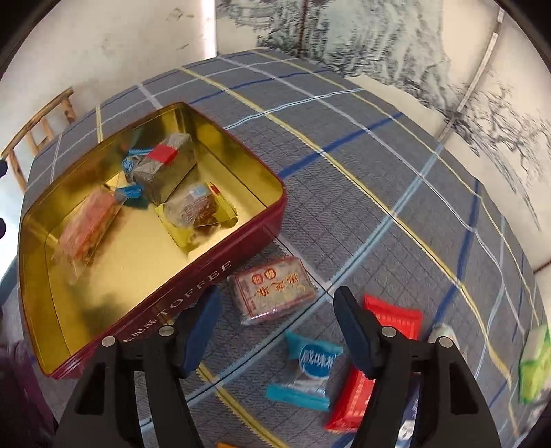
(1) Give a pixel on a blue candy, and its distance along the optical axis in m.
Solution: x=313, y=369, 0.105 m
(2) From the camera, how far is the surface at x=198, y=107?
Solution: Its depth is about 0.260 m.
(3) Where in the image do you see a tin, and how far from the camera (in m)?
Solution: x=193, y=286, 0.121 m
